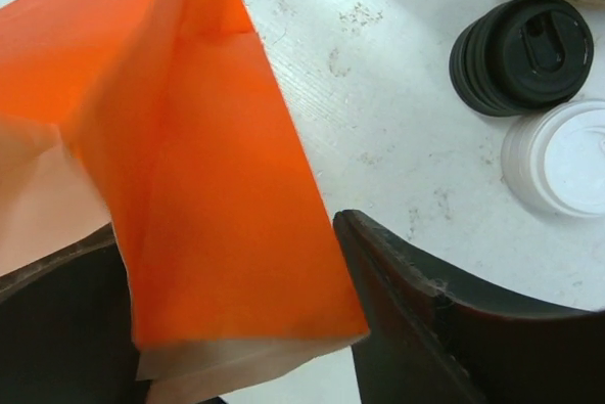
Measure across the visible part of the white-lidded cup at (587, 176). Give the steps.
Real size ≈ 8.7 cm
Opposite edges: (562, 105), (602, 216)
Apparent size = √((602 - 562)² + (216 - 105)²) = 118 px
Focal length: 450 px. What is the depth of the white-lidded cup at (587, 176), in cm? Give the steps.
Depth = focal length × real size / apparent size = 450 × 8.7 / 118 = 33.2 cm
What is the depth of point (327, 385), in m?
0.398
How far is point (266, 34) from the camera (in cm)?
40.1
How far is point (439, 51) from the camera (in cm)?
39.0
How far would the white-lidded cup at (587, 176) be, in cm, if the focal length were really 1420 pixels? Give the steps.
Depth = focal length × real size / apparent size = 1420 × 8.7 / 118 = 104.7 cm
